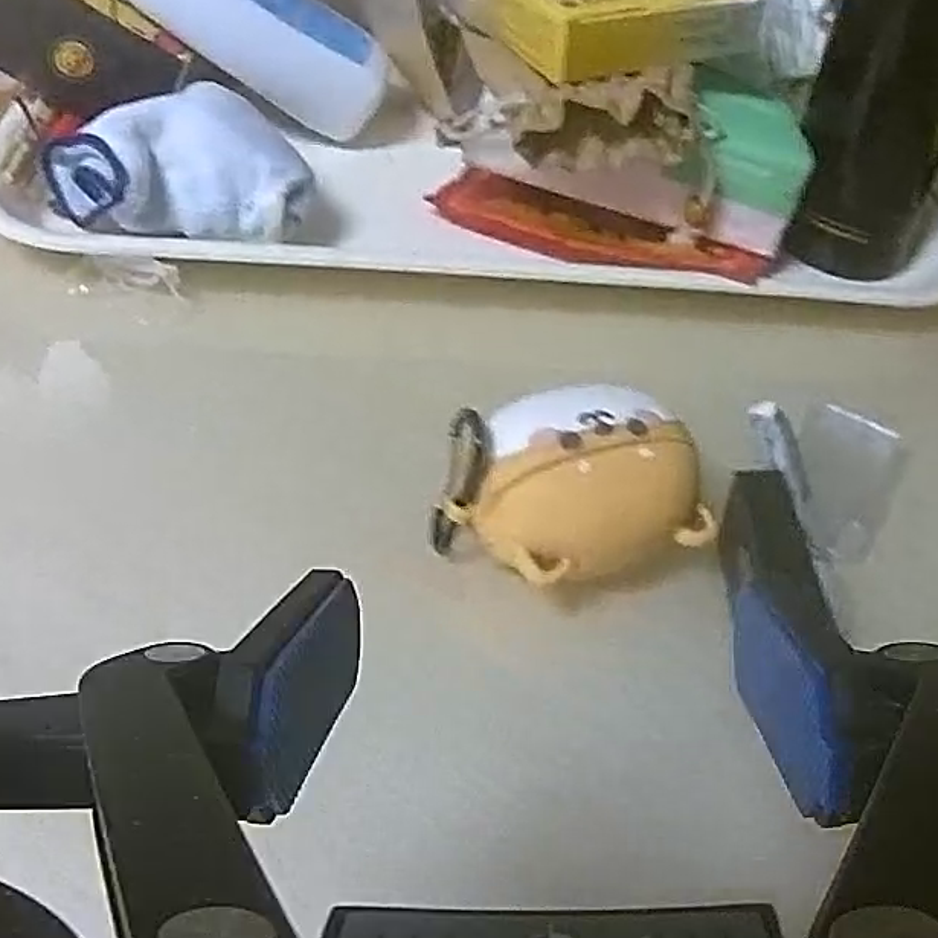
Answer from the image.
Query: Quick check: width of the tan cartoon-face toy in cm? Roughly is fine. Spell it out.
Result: five centimetres
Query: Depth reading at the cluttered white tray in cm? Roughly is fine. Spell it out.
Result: forty-five centimetres
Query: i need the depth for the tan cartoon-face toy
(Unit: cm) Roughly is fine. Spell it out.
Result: thirty centimetres
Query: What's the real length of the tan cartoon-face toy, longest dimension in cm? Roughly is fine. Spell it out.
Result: eight centimetres
